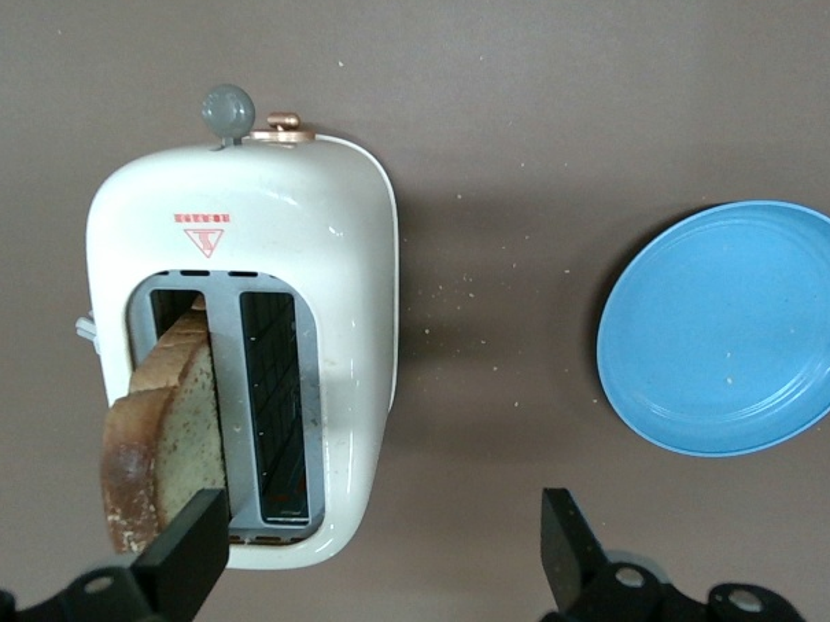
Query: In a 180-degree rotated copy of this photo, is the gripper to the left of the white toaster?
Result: yes
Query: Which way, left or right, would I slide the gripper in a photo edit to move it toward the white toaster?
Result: left
